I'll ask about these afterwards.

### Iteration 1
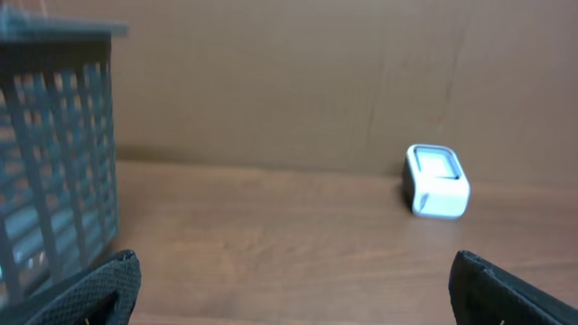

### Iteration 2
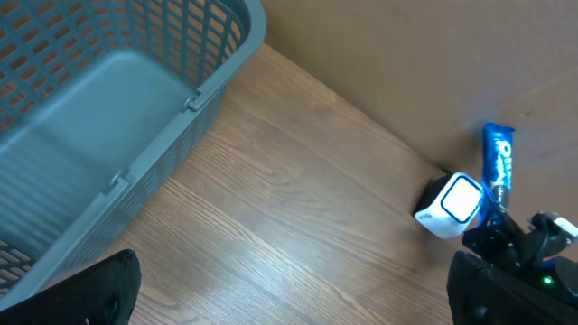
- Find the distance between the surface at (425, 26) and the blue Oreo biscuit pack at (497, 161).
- ~27.2 centimeters
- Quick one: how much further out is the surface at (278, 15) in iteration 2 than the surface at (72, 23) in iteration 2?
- ~20.8 centimeters
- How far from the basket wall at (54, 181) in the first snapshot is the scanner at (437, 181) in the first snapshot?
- ~52.5 centimeters
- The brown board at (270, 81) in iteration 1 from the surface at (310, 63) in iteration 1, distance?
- ~8.8 centimeters
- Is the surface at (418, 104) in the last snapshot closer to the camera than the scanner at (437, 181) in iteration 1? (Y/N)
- N
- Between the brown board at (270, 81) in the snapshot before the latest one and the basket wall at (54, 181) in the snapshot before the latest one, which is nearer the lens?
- the basket wall
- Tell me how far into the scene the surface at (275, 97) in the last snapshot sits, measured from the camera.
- ~64.3 centimeters
